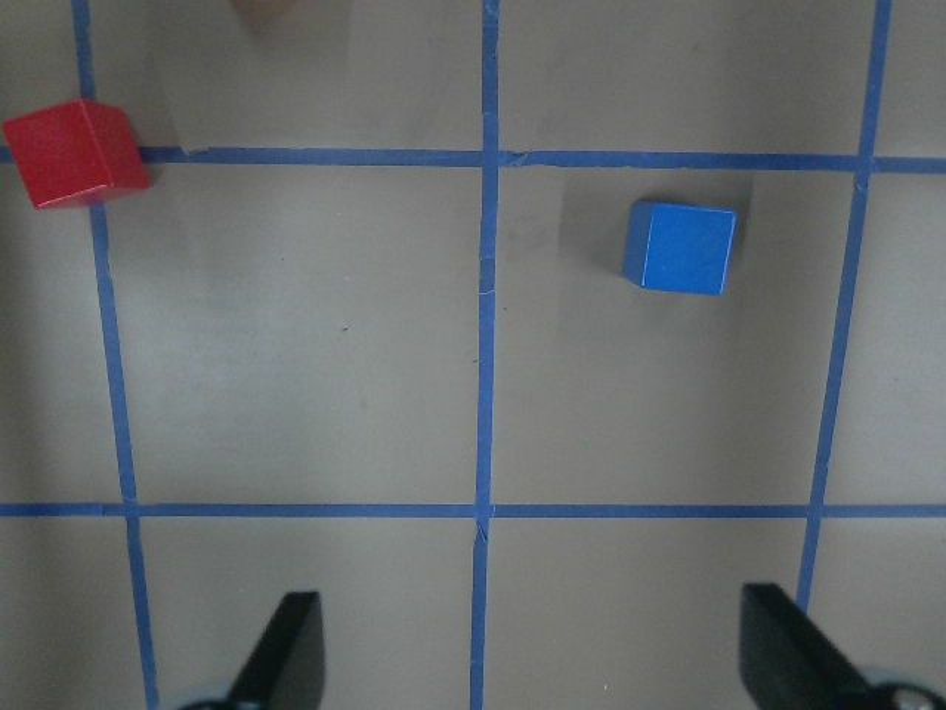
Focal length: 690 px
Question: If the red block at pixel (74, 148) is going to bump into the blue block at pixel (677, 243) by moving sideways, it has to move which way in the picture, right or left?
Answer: right

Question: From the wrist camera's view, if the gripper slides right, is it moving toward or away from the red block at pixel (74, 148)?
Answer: away from

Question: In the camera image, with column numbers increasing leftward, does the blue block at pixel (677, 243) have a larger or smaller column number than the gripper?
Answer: smaller

